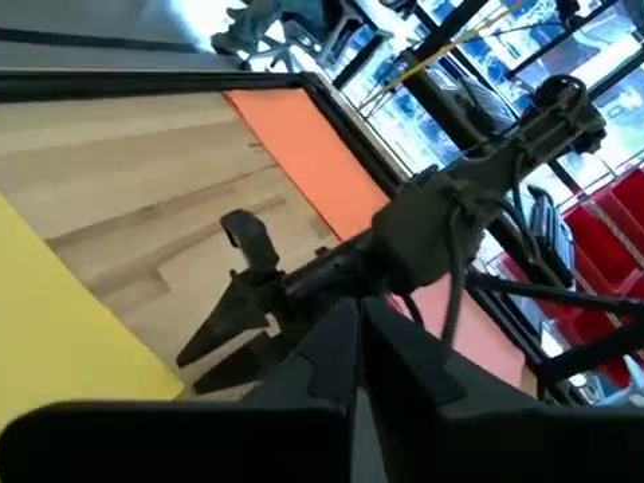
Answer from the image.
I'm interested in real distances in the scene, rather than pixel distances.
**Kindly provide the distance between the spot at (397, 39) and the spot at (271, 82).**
166.2 cm

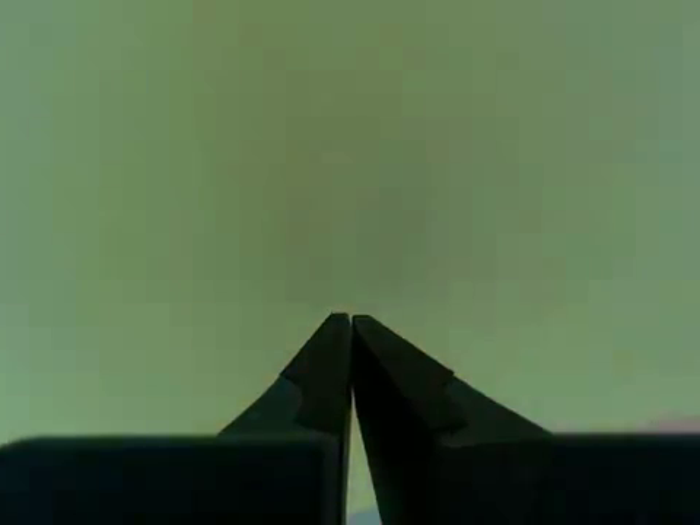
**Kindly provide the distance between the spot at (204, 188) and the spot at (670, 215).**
11.4 cm

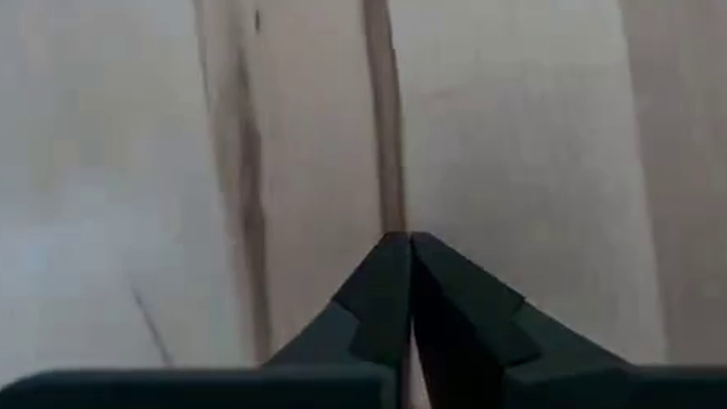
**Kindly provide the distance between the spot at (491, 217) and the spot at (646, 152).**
2.9 cm

